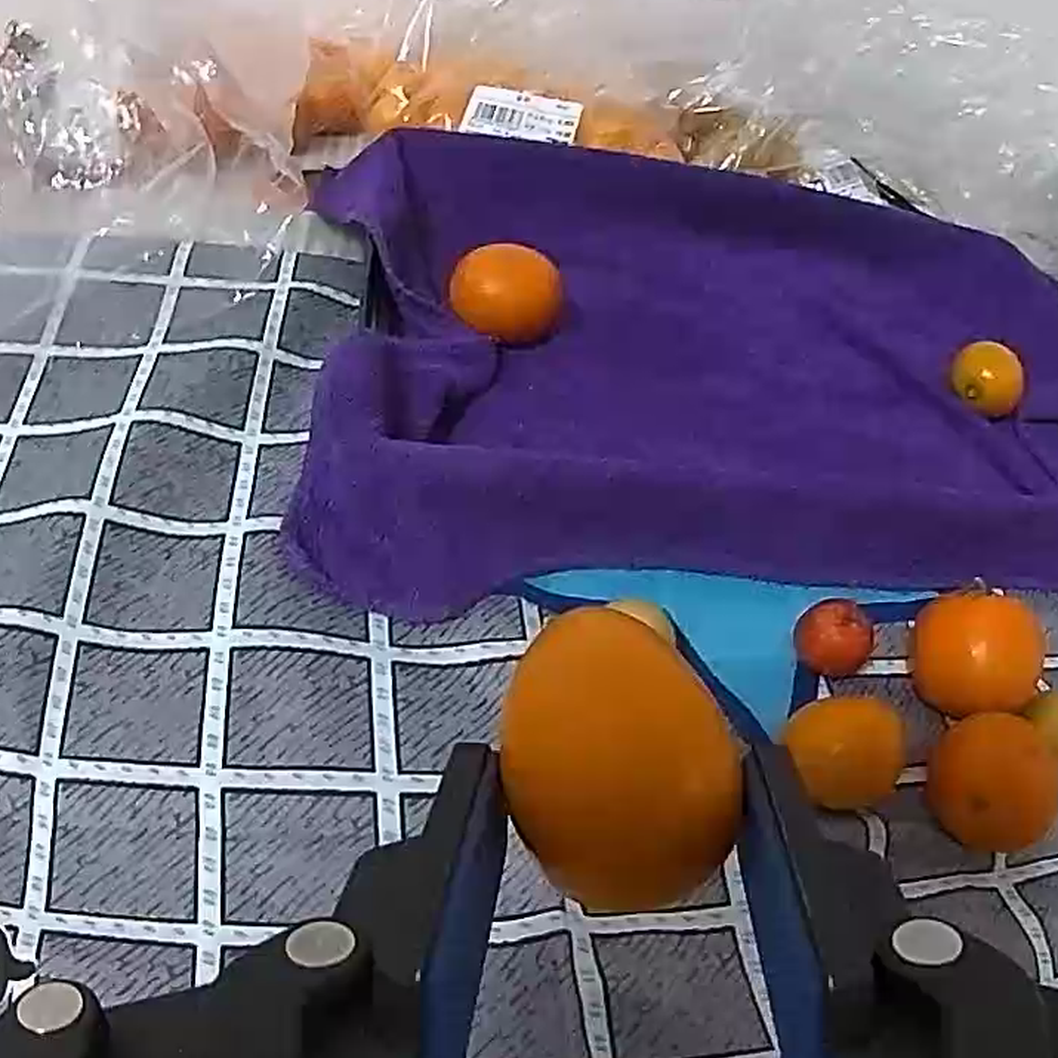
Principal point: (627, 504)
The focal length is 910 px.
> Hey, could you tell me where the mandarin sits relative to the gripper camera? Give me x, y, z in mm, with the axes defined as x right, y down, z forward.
(-39, -87, 308)
